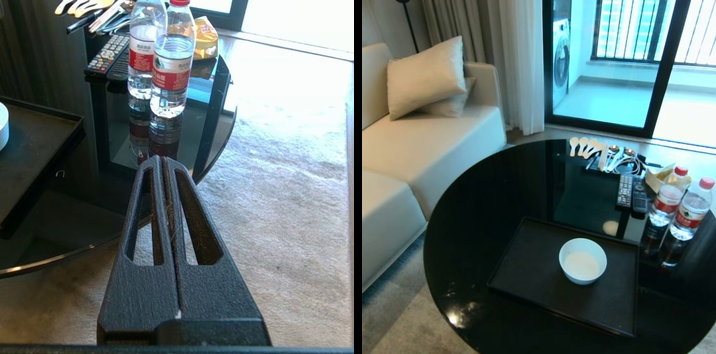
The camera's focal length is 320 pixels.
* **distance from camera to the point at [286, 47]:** 178.9 cm.
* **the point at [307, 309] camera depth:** 82.9 cm.
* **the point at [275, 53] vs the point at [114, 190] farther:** The point at [275, 53].
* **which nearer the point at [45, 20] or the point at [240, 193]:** The point at [45, 20].
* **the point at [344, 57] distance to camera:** 175.8 cm.
